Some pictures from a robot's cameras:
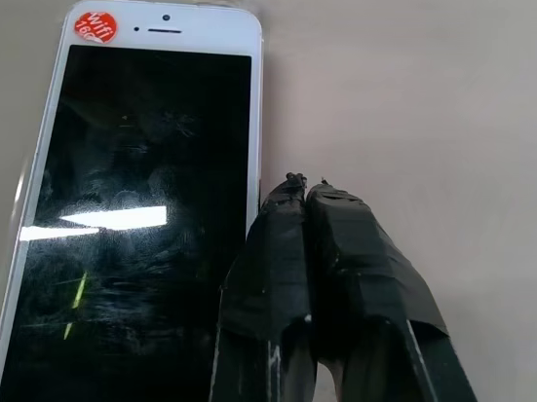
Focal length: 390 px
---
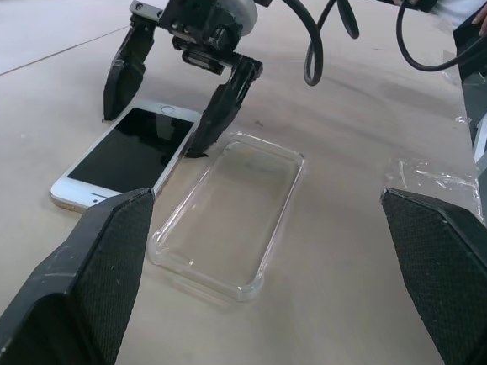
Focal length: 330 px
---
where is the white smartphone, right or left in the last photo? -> Left
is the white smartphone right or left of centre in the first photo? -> Left
